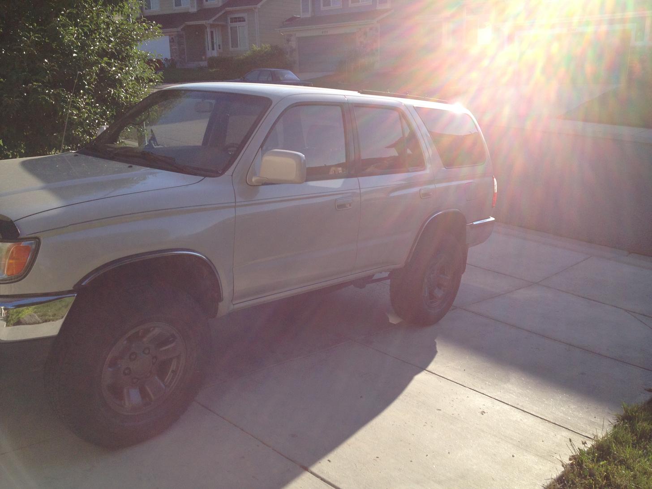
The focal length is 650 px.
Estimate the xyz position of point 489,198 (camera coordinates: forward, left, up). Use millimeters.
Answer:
(6227, -1554, 441)

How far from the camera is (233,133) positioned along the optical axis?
432cm

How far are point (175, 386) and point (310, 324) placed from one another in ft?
6.70

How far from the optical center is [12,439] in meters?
3.64

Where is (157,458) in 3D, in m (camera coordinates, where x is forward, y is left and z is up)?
(3.57, 0.92, -1.17)

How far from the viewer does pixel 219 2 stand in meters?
48.1

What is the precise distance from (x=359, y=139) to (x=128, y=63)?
14.3 feet

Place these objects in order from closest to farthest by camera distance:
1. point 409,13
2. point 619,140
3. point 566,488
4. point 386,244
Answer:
1. point 566,488
2. point 386,244
3. point 619,140
4. point 409,13

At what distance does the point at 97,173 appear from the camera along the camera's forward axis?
394cm

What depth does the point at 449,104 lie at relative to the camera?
240 inches

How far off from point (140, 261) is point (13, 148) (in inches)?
173

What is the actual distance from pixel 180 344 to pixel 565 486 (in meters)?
2.31

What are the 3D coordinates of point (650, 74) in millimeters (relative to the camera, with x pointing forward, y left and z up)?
(27609, -13716, 7175)

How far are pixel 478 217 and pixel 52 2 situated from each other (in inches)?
195

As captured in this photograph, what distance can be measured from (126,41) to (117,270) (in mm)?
5307

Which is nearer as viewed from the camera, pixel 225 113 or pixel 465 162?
pixel 225 113

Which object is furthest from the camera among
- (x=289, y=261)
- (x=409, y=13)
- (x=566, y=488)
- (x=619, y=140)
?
(x=409, y=13)

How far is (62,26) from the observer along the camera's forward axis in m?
7.00

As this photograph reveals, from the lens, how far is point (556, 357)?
541 centimetres

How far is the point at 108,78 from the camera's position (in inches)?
306

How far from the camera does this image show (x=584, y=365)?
17.4 feet

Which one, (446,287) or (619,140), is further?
(619,140)

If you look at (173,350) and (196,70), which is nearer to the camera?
(173,350)
